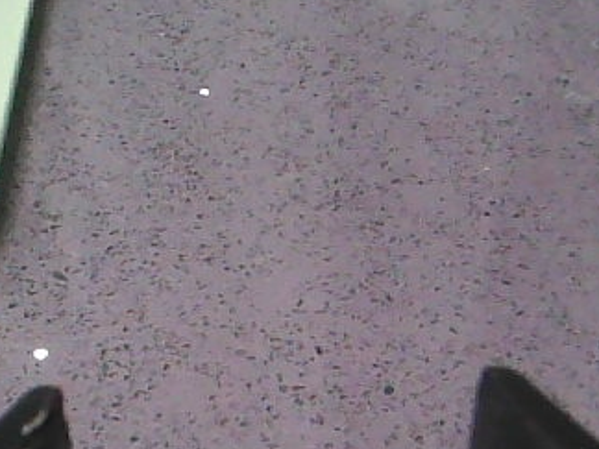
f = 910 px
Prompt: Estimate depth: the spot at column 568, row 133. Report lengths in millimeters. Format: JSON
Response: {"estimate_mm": 376}

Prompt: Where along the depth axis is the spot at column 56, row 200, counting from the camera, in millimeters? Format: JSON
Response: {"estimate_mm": 353}

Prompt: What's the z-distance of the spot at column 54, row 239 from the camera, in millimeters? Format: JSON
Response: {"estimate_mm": 340}

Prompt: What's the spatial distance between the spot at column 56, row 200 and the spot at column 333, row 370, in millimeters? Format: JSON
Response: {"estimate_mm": 132}

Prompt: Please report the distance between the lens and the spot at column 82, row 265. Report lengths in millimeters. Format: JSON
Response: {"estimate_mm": 332}

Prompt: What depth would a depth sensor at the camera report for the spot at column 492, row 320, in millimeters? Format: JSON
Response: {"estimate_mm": 315}

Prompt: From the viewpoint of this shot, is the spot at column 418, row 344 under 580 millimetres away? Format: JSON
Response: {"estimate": true}

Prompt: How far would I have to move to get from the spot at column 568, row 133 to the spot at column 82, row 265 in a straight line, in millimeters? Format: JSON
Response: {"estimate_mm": 201}

